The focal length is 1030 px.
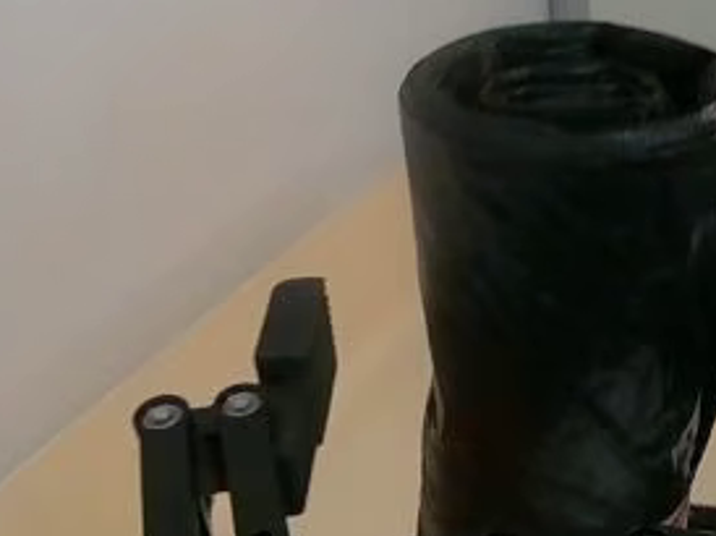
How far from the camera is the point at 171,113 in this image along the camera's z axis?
49.9 centimetres

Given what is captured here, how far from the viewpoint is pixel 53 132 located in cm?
45.2

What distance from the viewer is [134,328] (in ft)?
1.71

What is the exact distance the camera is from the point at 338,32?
1.922 feet

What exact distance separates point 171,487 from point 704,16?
69.7cm

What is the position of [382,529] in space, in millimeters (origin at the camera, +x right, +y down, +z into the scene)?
(12, 115, 466)

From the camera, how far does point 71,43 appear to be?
1.456ft

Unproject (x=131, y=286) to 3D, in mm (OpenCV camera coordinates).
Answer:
(-105, 8, 512)

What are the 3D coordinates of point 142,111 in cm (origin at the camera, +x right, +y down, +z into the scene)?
(-9.6, -7.2, 48.4)

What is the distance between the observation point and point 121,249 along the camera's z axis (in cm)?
50.0

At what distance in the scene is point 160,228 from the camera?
20.28 inches

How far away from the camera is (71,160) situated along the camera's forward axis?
1.524 feet

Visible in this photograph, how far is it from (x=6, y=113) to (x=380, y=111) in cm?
26.3

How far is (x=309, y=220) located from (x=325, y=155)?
0.128ft

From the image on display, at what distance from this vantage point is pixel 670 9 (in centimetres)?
75.6
